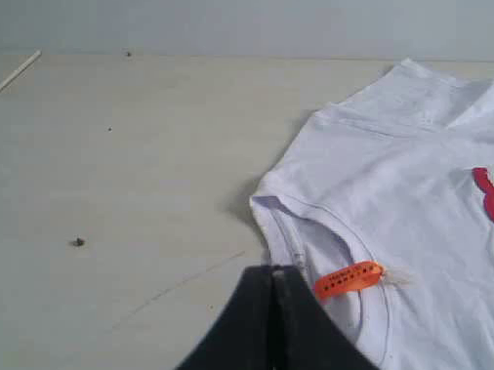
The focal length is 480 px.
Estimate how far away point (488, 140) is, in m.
0.489
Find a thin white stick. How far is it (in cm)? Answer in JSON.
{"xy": [0, 87], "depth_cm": 58.9}
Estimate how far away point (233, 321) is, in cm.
8.8
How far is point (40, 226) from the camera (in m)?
0.386
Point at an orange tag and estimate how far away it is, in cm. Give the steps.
Pixel: (349, 279)
Opposite edges: (344, 267), (353, 291)
Size in pixels = sqrt((353 - 344)^2 + (291 - 267)^2) = 26 px
True size ≈ 1.7 cm
Depth = focal length * true size / size in pixels = 480 * 1.7 / 26 = 31.4 cm
